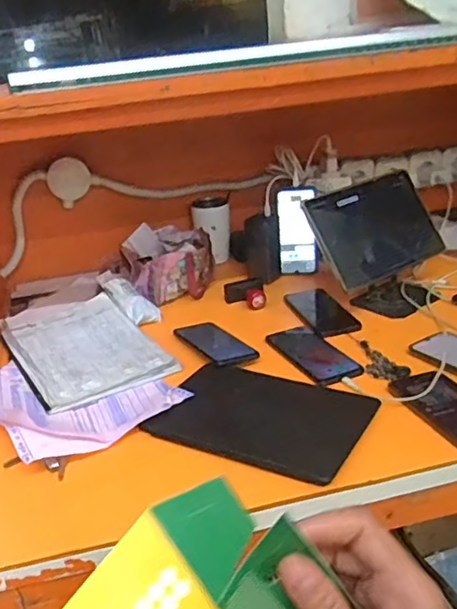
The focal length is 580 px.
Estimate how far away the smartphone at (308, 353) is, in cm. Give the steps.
Opposite edges: (266, 337), (363, 373)
Actual size parallel to the image plane ≈ 15.6 cm
Apparent size = √((363 − 266)² + (373 − 337)²) = 103 px
Distance = focal length × actual size ÷ apparent size = 580 × 15.6 ÷ 103 = 87.8 cm
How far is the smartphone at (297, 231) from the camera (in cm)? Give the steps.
Opposite edges: (294, 187), (298, 274)
Actual size parallel to the image plane ≈ 17.3 cm
Apparent size = √((298 − 294)² + (274 − 187)²) = 87 px
Distance = focal length × actual size ÷ apparent size = 580 × 17.3 ÷ 87 = 115.3 cm
